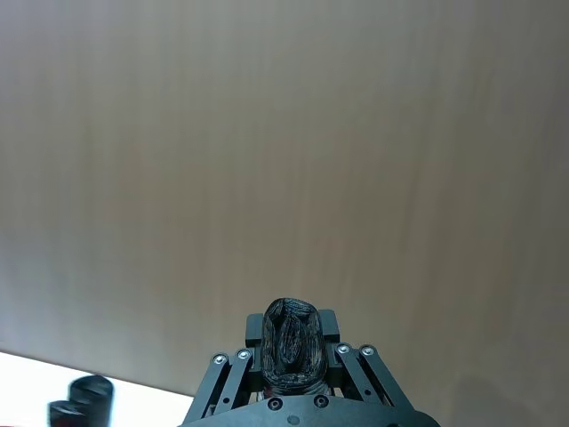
What's the depth of pixel (403, 410) in this frame?
A) 21.5cm
B) 11.1cm
C) 2.9cm
D) 5.7cm
B

which one closer to camera, pixel (204, 137) or pixel (383, 36)?
A) pixel (204, 137)
B) pixel (383, 36)
B

Using depth, how far is pixel (507, 300) from pixel (403, 410)?
A) 101.7cm
B) 36.8cm
C) 72.5cm
D) 51.6cm
B

70cm: is pixel (537, 146) farther than that from the camera?
A) Yes
B) No
B

Quick check: how far is pixel (537, 146) from pixel (383, 36)?
A) 10.2cm
B) 19.4cm
B

Please report the distance between the lens and pixel (76, 109).
A) 44.9cm
B) 70.8cm
C) 18.1cm
D) 28.5cm
A

How far is pixel (204, 137) located from pixel (76, 109)?
A) 3.9cm
B) 37.8cm
C) 8.3cm
D) 17.8cm
D

distance camera pixel (414, 46)
A) 35.5cm
B) 14.9cm
C) 23.0cm
D) 9.7cm
A

